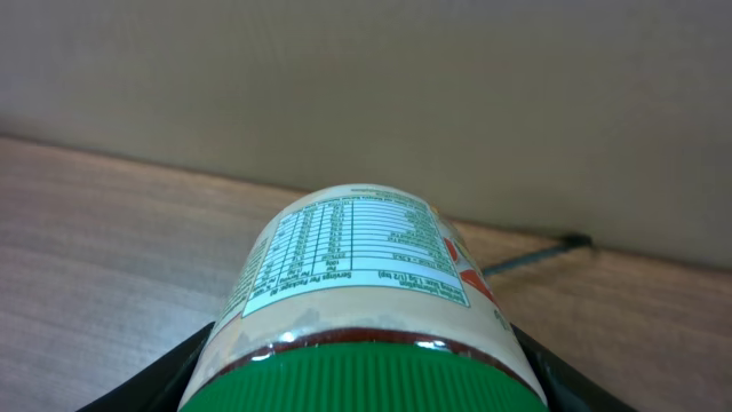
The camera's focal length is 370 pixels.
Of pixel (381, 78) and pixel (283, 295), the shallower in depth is pixel (283, 295).
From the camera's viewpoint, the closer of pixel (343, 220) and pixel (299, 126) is pixel (343, 220).
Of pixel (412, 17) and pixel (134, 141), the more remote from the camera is pixel (134, 141).
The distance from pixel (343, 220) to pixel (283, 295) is 2.4 centimetres.
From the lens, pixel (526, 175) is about 20.7 centimetres away.
